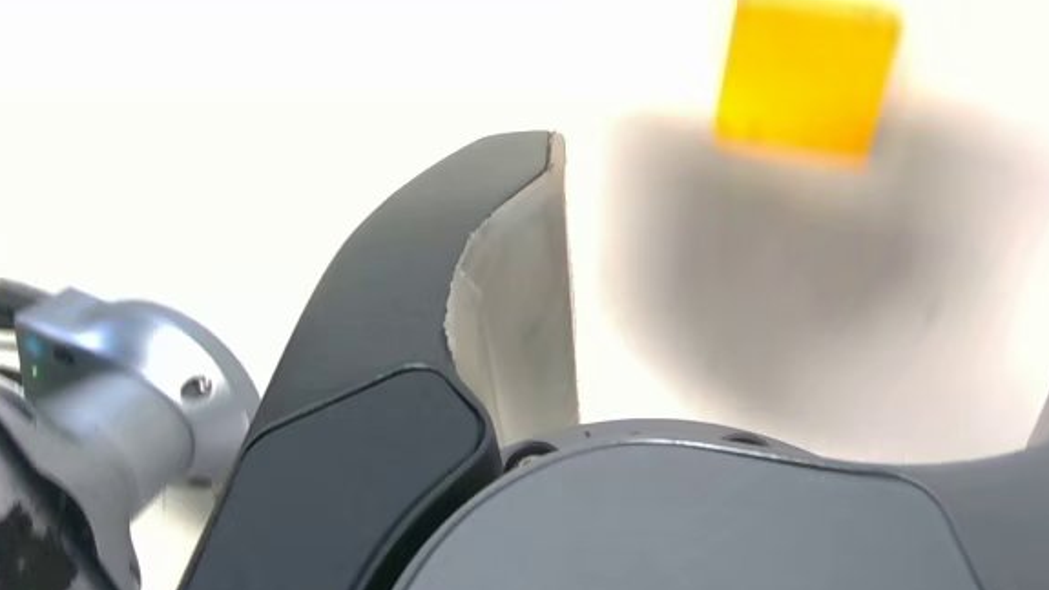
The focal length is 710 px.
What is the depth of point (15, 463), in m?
0.256
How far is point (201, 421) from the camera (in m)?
0.325
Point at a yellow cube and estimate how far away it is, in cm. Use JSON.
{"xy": [810, 57], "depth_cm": 21.8}
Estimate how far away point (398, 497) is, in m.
0.062
